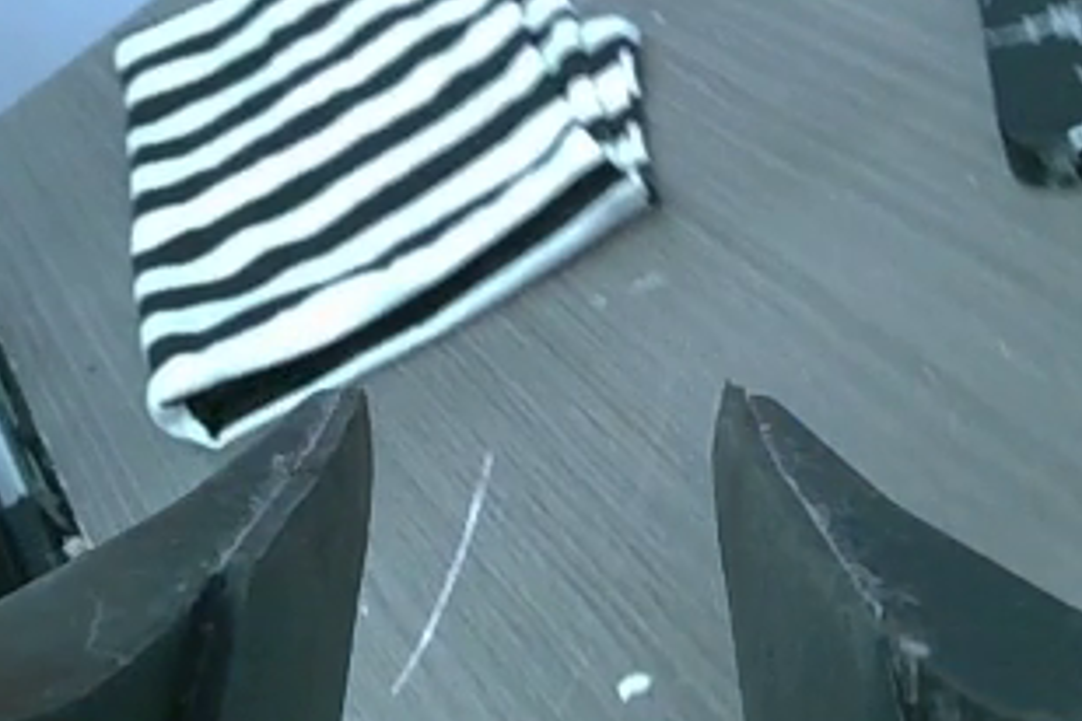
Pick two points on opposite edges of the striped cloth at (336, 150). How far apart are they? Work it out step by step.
Actual size ≈ 20.3 cm
Edges: (133, 260), (583, 18)
Size in the image = √((583 − 133)² + (260 − 18)²) = 511 px
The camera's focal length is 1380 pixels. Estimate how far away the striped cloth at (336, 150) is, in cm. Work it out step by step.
Depth = focal length × actual size ÷ size in the image = 1380 × 20.3 ÷ 511 = 54.8 cm
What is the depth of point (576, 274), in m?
0.460
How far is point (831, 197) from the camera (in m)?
0.437
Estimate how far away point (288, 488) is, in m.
0.109
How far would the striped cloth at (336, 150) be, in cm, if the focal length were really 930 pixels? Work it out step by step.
Depth = focal length × actual size ÷ size in the image = 930 × 20.3 ÷ 511 = 36.9 cm
